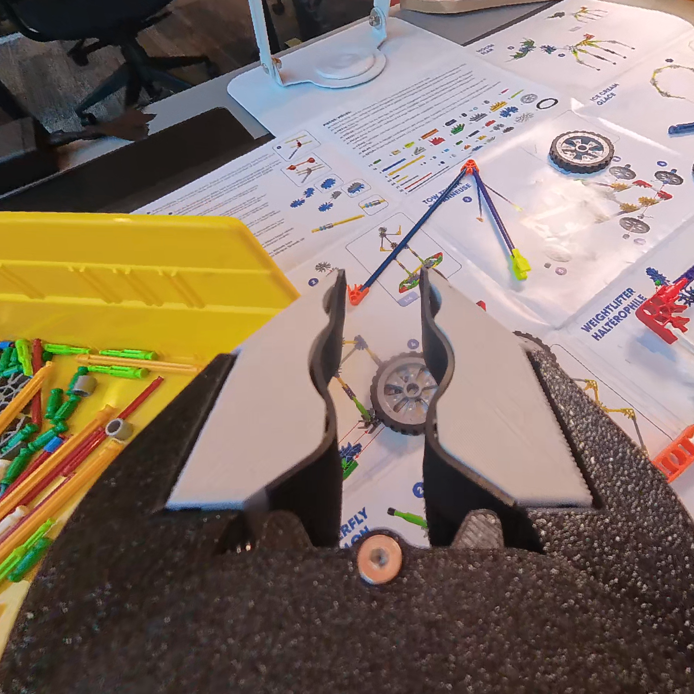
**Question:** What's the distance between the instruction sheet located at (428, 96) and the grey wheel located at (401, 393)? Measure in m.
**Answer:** ~0.298 metres

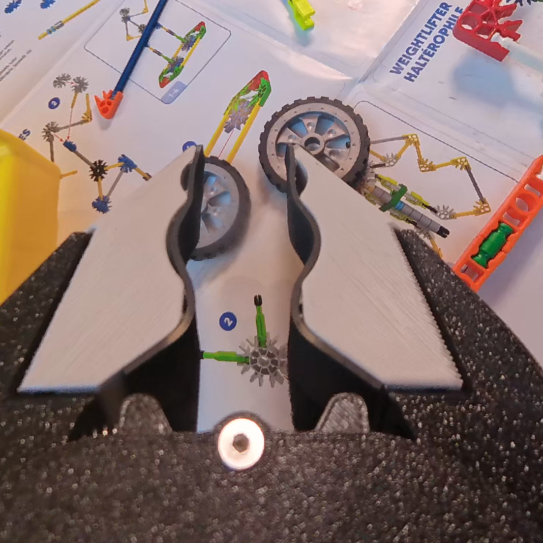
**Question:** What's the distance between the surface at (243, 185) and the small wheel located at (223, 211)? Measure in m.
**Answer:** ~0.014 metres

